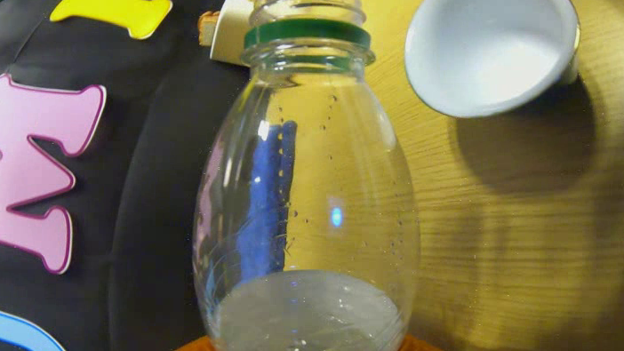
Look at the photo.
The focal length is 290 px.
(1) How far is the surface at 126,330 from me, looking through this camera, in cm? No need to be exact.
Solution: 31 cm
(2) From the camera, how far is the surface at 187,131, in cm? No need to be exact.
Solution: 45 cm
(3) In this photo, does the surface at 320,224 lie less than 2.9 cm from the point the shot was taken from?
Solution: no
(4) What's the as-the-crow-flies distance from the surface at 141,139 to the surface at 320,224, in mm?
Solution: 447 mm
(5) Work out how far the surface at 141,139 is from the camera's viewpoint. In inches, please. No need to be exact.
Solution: 16 in
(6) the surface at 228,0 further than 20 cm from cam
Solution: yes
